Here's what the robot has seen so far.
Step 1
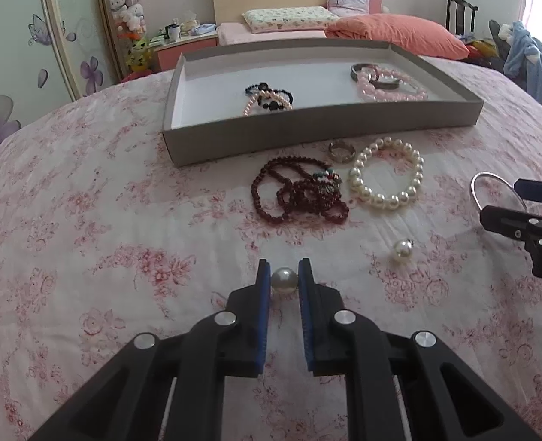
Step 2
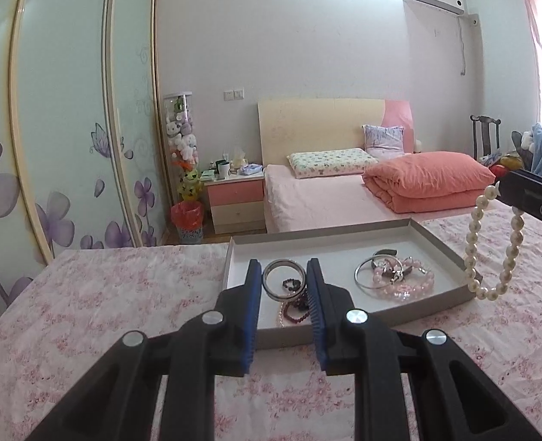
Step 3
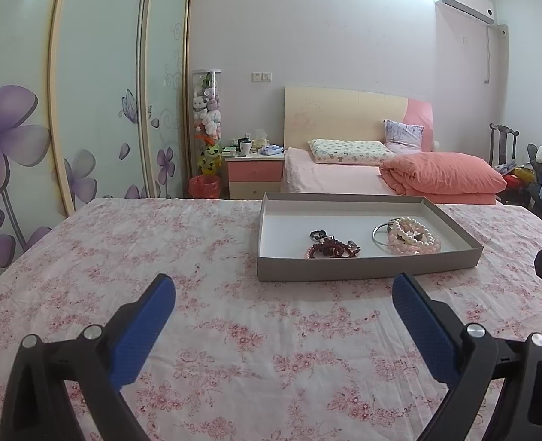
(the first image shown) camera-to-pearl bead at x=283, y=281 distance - 12.7 centimeters
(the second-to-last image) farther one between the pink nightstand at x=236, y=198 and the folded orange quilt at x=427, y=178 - the pink nightstand
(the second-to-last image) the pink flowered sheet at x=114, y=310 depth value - 31.4 centimeters
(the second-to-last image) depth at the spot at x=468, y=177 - 112.7 centimeters
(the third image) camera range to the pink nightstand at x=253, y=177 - 209.2 centimeters
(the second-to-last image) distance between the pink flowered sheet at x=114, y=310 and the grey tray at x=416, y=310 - 39.2 centimeters
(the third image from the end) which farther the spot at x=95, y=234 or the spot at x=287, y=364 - the spot at x=95, y=234
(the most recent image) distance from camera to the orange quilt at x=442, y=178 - 114.9 centimeters
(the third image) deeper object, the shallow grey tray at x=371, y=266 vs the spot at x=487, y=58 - the spot at x=487, y=58
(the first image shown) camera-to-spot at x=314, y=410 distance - 9.6 centimeters
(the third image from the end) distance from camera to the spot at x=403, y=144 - 19.3 centimeters
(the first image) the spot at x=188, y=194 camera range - 17.7 centimeters
